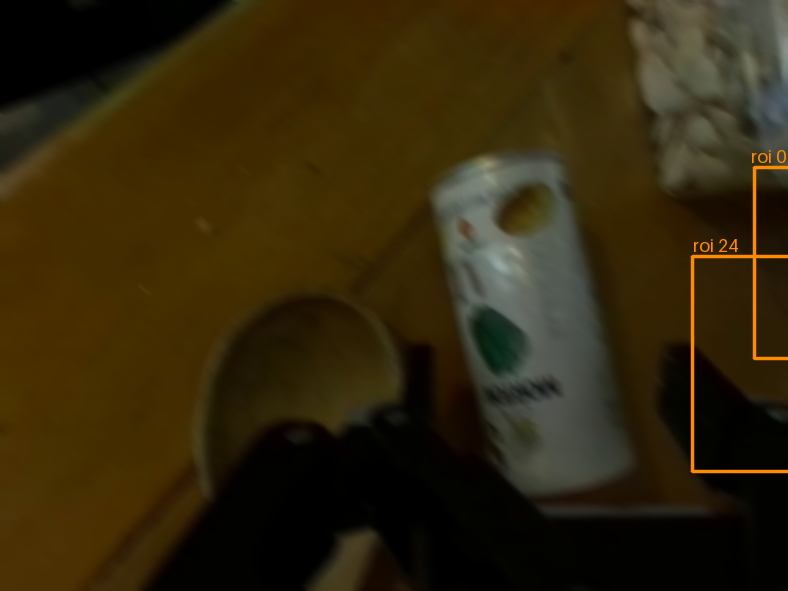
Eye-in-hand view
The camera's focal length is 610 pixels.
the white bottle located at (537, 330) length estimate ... 8.9 cm
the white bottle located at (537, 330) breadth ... 3.8 cm
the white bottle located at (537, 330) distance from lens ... 15.6 cm
